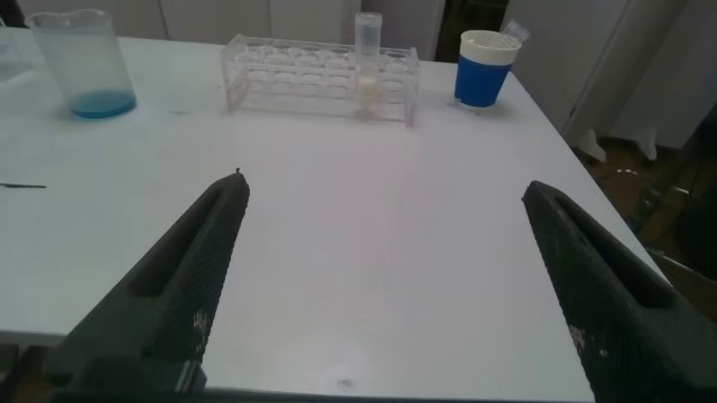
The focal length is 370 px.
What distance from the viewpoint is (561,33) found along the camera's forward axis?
1.370 metres

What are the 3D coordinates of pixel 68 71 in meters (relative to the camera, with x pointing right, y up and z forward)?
(-0.312, 0.146, 0.391)

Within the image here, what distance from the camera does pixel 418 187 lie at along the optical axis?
37.2 centimetres

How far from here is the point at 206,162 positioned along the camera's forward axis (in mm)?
382

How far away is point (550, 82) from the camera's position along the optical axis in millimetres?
1490

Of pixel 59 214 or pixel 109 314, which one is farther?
pixel 59 214

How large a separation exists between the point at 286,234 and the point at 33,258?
19.3cm

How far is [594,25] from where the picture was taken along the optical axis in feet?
4.324

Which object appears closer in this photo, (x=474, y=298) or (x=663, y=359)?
(x=663, y=359)

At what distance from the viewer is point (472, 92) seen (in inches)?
19.47

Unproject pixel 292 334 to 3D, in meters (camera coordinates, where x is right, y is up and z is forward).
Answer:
(-0.042, -0.086, 0.244)

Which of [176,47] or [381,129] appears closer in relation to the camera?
[381,129]

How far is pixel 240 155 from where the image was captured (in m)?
0.396

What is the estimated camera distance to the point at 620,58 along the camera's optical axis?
4.653ft

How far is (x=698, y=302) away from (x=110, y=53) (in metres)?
1.555

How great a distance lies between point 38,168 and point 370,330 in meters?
0.364

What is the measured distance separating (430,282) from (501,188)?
156 mm

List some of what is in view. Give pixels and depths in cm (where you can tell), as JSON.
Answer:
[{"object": "white tube", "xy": [368, 65], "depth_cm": 44.7}, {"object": "beaker", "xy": [81, 65]}]
